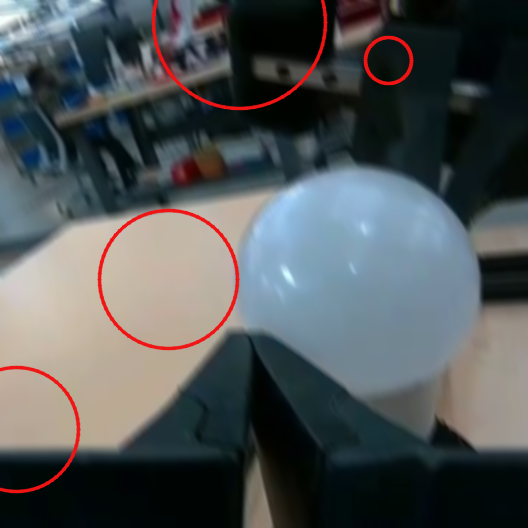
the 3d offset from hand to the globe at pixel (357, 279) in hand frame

The displacement from the fingertips to the globe at pixel (357, 279) in the end-effector frame is 2.7 cm right, 1.3 cm up and 1.3 cm forward.

